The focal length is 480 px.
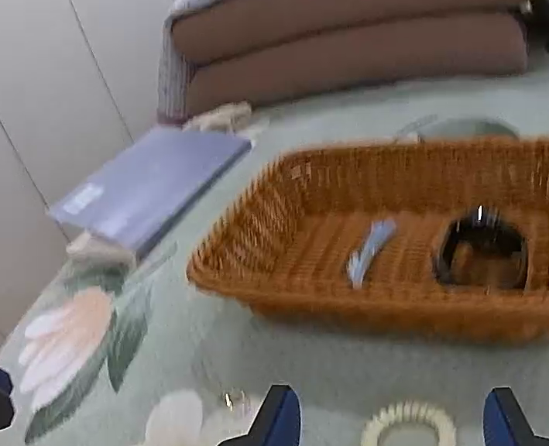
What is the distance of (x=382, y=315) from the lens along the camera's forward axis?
283 mm

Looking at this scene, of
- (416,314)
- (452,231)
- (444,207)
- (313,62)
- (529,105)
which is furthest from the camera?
(313,62)

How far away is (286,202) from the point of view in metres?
0.44

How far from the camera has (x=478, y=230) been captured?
28.8 cm

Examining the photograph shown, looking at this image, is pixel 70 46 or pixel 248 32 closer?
pixel 248 32

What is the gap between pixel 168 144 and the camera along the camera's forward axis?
2.284ft

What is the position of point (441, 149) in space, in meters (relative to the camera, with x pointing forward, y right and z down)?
(0.372, 0.135, -0.063)

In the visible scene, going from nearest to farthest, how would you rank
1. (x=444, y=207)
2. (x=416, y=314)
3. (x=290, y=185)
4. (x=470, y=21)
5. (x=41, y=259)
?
1. (x=416, y=314)
2. (x=444, y=207)
3. (x=290, y=185)
4. (x=470, y=21)
5. (x=41, y=259)

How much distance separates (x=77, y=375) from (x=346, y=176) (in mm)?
316

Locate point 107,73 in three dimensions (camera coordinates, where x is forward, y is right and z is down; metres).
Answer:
(1.455, -0.570, -0.492)

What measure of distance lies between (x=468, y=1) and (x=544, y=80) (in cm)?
16.3

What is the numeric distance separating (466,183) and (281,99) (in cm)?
49.1

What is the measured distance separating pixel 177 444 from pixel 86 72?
1.36 metres

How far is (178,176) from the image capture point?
2.064 ft

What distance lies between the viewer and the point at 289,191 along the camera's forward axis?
44.7 cm

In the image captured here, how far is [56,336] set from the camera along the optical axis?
0.48m

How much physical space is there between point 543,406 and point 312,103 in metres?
0.62

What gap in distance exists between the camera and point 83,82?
137.8 cm

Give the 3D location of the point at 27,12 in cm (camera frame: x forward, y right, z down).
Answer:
(117.7, -76.5, -62.3)

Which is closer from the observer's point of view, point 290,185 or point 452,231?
point 452,231

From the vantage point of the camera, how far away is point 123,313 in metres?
0.46

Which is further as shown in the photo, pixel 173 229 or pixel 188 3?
pixel 188 3

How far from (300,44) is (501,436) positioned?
0.73 m
